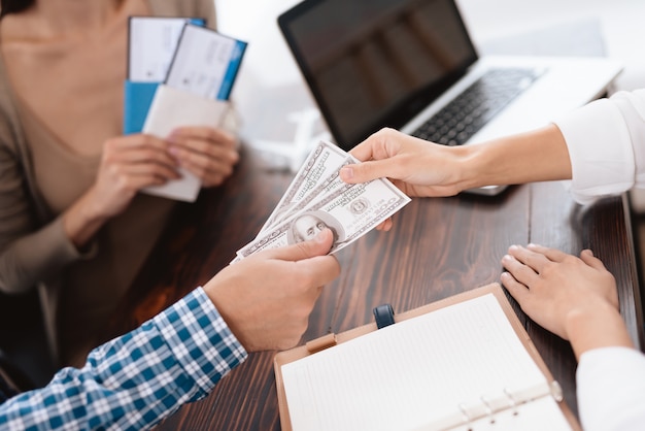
estimated width of the folded white paper = 0.09m
